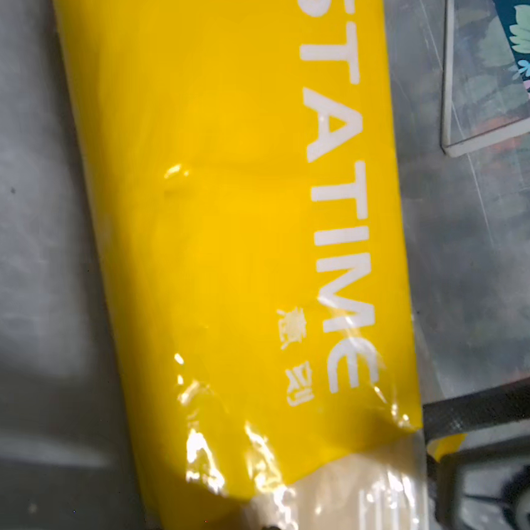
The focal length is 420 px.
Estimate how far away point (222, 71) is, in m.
0.09
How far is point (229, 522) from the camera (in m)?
0.09
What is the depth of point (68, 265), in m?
0.10
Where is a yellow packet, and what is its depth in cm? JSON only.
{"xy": [224, 35], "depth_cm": 9.1}
